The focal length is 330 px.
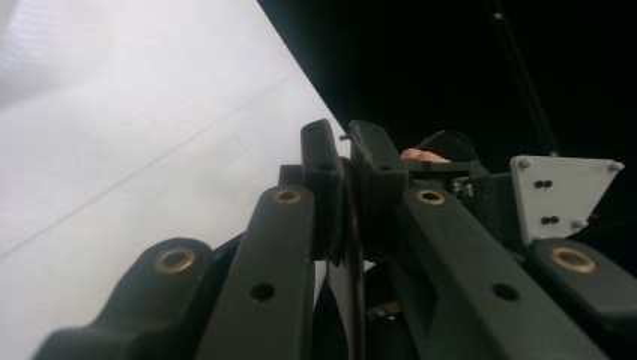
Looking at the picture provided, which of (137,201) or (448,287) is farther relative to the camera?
(137,201)

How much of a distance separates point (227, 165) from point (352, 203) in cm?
23.5

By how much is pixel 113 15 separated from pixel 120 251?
199 millimetres

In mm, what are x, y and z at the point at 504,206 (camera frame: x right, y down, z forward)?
(122, 17, 214)

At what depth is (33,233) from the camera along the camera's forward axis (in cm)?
17.2

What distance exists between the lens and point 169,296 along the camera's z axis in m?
0.054

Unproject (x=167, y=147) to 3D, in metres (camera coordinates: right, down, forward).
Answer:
(-0.122, -0.026, 0.262)

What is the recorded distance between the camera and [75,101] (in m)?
0.217

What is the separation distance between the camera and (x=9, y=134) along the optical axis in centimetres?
18.0

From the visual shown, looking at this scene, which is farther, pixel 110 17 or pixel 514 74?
pixel 514 74

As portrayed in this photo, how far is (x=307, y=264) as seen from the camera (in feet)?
0.201

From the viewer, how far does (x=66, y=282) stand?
175 millimetres

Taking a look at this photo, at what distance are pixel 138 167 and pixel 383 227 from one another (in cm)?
20.9

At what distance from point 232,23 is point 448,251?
43.2 cm

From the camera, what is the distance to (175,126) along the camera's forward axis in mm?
276

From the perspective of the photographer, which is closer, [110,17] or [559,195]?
[559,195]

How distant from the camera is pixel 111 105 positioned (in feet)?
0.775

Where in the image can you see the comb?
(349, 299)
